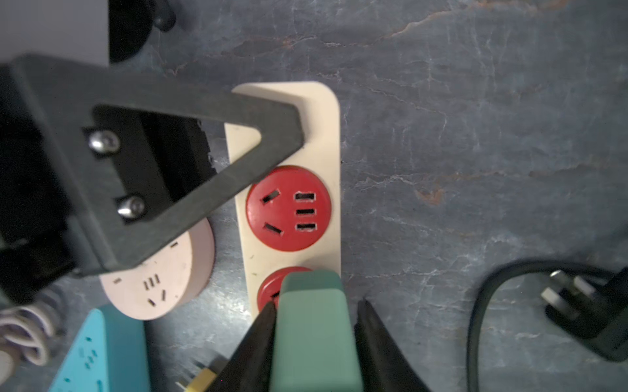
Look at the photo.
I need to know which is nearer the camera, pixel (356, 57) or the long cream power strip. The long cream power strip
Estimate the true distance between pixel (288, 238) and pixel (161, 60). 26.0 centimetres
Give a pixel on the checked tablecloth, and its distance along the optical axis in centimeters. Can't see any checked tablecloth
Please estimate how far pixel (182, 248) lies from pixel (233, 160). 13.5 centimetres
